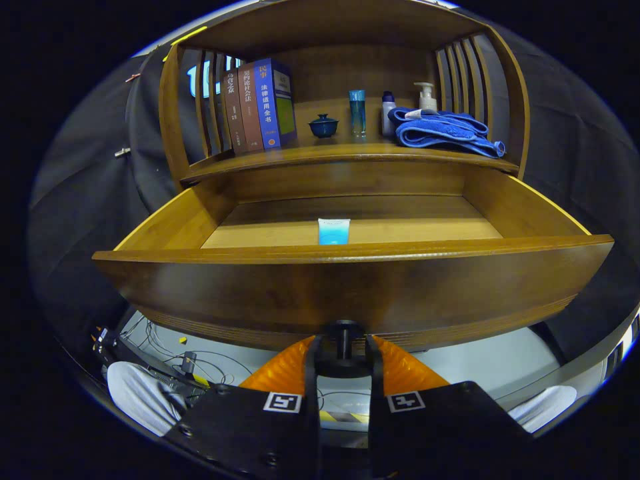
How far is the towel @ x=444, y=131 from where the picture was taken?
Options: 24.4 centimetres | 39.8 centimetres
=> 24.4 centimetres
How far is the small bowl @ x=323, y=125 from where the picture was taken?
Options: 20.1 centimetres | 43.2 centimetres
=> 43.2 centimetres
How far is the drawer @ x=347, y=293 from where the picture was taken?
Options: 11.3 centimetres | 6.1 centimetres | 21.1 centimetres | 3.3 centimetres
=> 11.3 centimetres
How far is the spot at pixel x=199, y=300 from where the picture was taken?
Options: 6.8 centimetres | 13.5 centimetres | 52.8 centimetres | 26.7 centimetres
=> 13.5 centimetres
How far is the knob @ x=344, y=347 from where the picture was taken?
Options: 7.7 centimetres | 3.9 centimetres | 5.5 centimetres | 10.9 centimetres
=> 10.9 centimetres
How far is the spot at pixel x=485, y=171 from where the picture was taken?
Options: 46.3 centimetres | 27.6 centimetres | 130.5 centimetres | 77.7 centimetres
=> 27.6 centimetres
